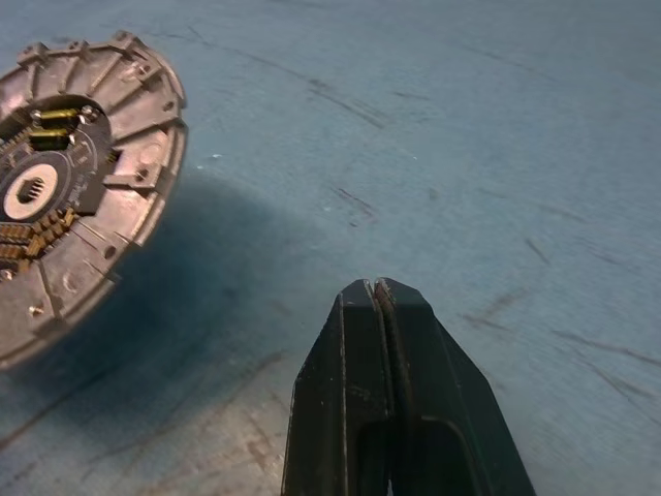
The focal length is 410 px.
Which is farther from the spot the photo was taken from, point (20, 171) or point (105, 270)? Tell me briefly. Looks like point (20, 171).
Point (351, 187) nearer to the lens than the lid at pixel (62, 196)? nope
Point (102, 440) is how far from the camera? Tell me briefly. Looks like 10.7 cm.
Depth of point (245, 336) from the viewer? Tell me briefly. Point (245, 336) sits about 12.0 cm away.
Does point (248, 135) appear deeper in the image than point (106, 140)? yep
